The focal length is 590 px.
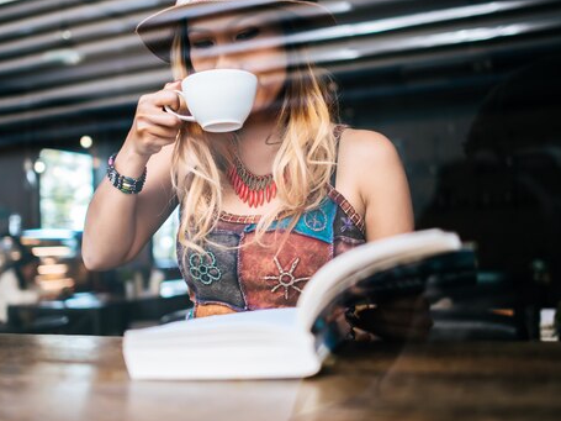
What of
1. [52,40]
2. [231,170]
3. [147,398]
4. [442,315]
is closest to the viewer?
[147,398]

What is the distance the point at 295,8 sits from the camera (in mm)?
1457

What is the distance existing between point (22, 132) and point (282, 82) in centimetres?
225

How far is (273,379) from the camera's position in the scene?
67 centimetres

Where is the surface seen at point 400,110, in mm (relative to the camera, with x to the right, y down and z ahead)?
(866, -726, 4291)

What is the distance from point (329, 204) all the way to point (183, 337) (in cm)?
66

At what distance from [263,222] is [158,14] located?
2.11 feet

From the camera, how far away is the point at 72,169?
2.85 meters

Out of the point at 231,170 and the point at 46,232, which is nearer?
the point at 231,170

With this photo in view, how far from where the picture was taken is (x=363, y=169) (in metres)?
1.30

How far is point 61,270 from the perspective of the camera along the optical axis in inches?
120

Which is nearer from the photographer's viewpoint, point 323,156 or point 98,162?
point 323,156

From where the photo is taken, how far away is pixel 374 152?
4.32ft

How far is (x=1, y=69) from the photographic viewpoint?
2812 millimetres

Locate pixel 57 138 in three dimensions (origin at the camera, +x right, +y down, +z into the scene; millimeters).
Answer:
(-1278, -409, 3283)

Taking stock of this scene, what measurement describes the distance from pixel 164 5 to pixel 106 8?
675 mm

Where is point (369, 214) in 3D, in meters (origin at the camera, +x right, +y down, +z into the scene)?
(0.19, 0.01, 1.30)

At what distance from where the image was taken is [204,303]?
1.30 meters

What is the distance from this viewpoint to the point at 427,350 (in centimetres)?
81

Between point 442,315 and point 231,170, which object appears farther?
point 231,170

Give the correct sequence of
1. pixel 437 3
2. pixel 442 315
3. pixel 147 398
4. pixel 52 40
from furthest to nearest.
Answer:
pixel 52 40 → pixel 437 3 → pixel 442 315 → pixel 147 398

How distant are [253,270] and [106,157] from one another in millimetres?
447

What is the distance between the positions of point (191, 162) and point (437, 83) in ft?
8.48
